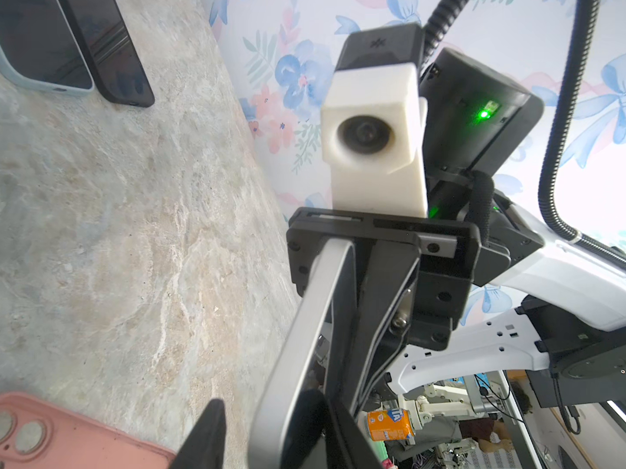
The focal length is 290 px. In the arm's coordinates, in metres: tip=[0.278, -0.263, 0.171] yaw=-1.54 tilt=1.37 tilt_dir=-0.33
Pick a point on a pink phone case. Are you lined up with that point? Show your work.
Pink phone case: at (86, 460)
Going straight down, the gripper lands at: (8, 453)
Offset right in the picture ≈ 0.045 m
Offset up in the picture ≈ 0.002 m
Picture right, in the arm's axes = (cos(yaw), sin(yaw)) = (cos(-1.54), sin(-1.54)) = (0.031, -1.000)
Picture up, in the arm's axes = (-sin(yaw), cos(yaw)) = (1.000, 0.031)
Move = offset right · picture right + offset up · picture up = 0.045 · (0.031, -1.000) + 0.002 · (1.000, 0.031) = (0.003, -0.045) m
Goal = tip + move = (0.278, -0.263) + (0.003, -0.045) = (0.281, -0.308) m
Length of the move = √(0.003² + (-0.045)²) = 0.045 m
Lined up (within 0.02 m)? 0.045 ≥ 0.02, so no
